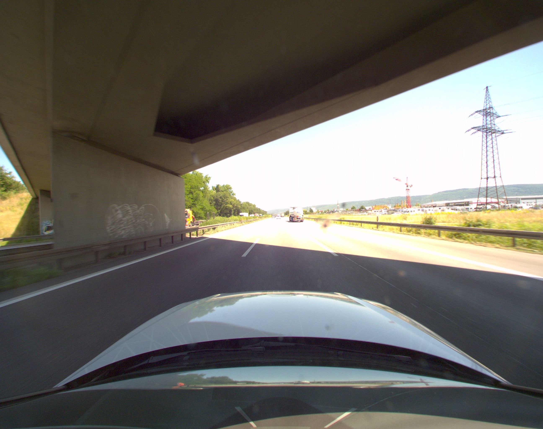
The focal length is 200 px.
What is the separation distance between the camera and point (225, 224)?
24.5m

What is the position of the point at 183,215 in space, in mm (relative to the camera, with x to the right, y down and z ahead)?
(-7065, 148, 15674)

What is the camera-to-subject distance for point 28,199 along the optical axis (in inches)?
1207

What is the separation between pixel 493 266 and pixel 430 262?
1.70 m

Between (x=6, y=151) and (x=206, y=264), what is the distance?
15741mm

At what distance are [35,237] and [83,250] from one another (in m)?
24.0

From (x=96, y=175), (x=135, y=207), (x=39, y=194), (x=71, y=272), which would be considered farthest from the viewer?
(x=39, y=194)

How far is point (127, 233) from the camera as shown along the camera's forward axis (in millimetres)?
9827

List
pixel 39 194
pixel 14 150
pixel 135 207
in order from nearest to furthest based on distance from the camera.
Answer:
pixel 135 207
pixel 14 150
pixel 39 194

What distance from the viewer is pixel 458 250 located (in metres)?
8.13

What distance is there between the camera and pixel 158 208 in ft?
40.8

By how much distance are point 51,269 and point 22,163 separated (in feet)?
51.7

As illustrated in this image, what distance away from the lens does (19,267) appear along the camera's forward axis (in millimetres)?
5325

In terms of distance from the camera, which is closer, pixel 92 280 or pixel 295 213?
pixel 92 280

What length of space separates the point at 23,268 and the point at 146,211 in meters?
6.34

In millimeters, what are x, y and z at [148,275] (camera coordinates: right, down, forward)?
(-3254, 1572, 5211)

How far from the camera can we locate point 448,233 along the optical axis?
577 inches

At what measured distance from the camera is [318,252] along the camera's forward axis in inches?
317

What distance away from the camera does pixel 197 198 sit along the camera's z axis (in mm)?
76009

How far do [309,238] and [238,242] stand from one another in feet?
15.0

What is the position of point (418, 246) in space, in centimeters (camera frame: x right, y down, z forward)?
(665, 151, 945)

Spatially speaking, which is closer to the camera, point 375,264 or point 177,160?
point 375,264

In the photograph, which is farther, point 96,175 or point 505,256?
point 96,175
